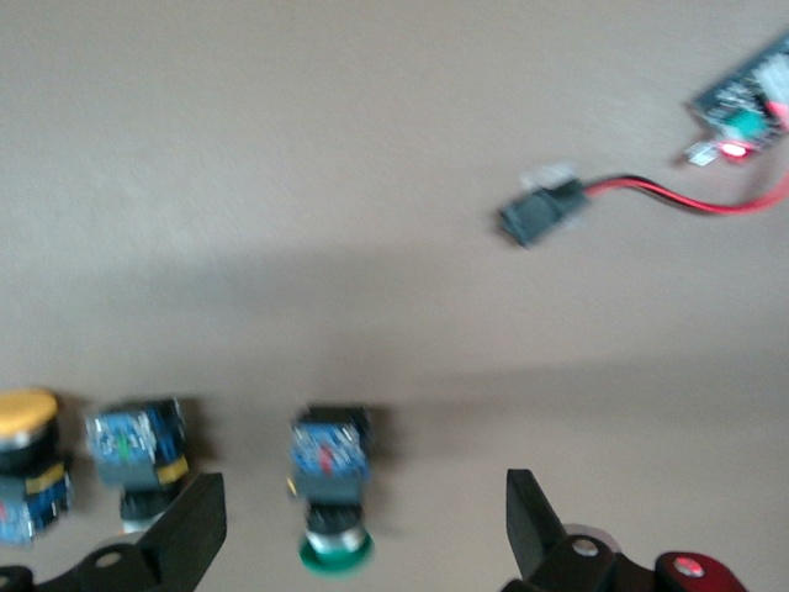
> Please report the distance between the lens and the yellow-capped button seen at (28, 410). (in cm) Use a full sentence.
Seen from the camera, the yellow-capped button seen at (28, 410) lies at a depth of 25.6 cm.
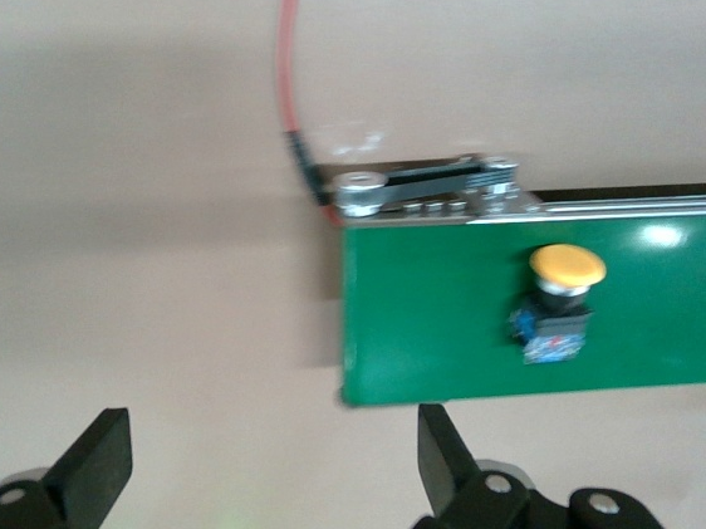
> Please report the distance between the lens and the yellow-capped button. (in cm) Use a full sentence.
Seen from the camera, the yellow-capped button lies at a depth of 31.0 cm.
